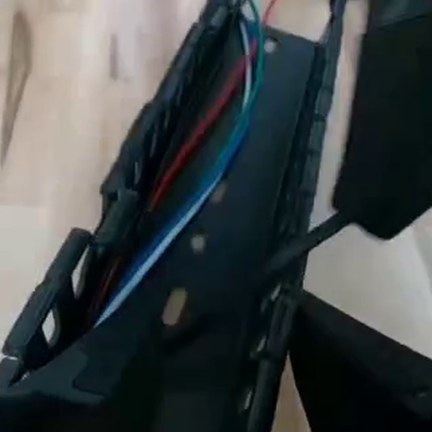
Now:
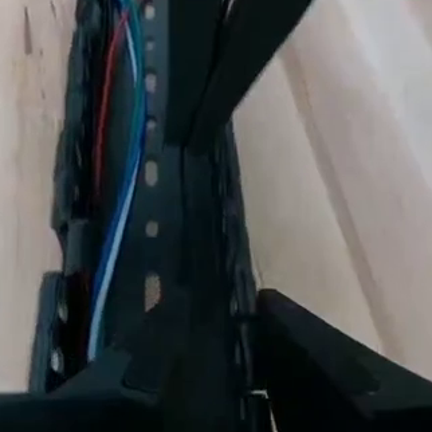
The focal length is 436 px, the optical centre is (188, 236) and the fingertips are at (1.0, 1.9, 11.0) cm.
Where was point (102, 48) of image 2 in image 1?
[212, 74]
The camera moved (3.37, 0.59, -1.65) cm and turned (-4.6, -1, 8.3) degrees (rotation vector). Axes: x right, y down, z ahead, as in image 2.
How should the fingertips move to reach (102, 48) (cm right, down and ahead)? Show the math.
Same point in image 1: (212, 74)
Lens distortion: small
Without the rotation = (212, 74) rotated by (4.6, 1, -8.3) degrees = (194, 30)
Disparity in x = 194 - 102 = 92 px
Pixels from centre = 194 - 188 = 6 px
Depth = (focal length * move right - pixels from centre * move ahead) / disparity = (436 * 3.37 - 6 * (-1.65)) / 92 = (1469.32 - (-9.9)) / 92 = 1479.22 / 92 = 16.1 cm
Right of the camera = (x - centre x) * depth / focal length = (102 - 188) * 16.1 / 436 = -3.2 cm
Down from the camera = (y - centre y) * depth / focal length = (48 - 236) * 16.1 / 436 = -6.9 cm
Offset = (right, down, depth) - fingertips = (-3.2, -6.9, 16.1) - (1.0, 1.9, 11.0) = (-4.2, -8.8, 5.1) cm
Between the fingers? no
